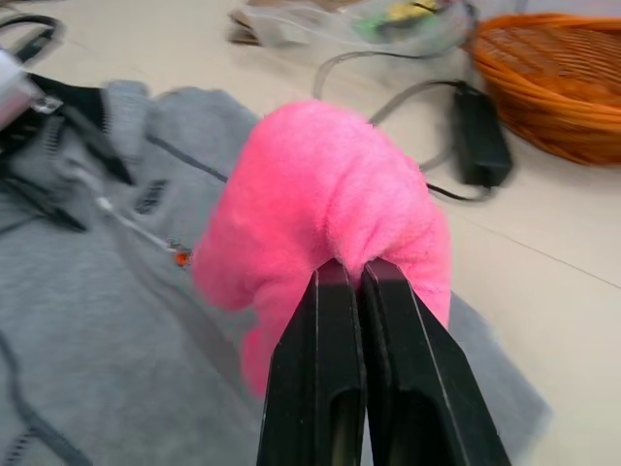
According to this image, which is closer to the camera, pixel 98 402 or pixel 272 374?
pixel 272 374

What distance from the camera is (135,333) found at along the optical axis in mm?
221

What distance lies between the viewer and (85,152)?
284 mm

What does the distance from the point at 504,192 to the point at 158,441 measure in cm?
31.4

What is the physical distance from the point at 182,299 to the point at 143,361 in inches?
1.60

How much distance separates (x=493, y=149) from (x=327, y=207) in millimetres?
295

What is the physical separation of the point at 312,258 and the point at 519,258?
0.798ft

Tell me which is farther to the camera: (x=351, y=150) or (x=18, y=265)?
(x=18, y=265)

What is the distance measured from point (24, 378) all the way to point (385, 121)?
363mm

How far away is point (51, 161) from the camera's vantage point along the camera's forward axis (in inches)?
10.62

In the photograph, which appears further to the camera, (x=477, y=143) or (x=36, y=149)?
(x=477, y=143)

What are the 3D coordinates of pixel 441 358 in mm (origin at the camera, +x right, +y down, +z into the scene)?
(22, 21, 63)

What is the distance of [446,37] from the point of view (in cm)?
40.9

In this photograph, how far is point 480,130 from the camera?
348 mm

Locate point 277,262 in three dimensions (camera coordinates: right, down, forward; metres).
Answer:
(-0.008, 0.008, 0.104)

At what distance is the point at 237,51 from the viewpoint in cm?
50.3

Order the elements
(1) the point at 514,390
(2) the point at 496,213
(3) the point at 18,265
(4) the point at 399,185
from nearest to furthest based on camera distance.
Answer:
(4) the point at 399,185 < (1) the point at 514,390 < (3) the point at 18,265 < (2) the point at 496,213

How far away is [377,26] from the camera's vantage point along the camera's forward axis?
477 mm

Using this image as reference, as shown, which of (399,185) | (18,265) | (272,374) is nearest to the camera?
(272,374)

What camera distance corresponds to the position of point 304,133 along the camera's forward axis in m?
0.104

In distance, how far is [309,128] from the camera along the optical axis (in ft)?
0.342

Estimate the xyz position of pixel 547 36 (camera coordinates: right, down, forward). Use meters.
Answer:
(0.280, -0.226, 0.436)

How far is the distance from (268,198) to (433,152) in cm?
30.1
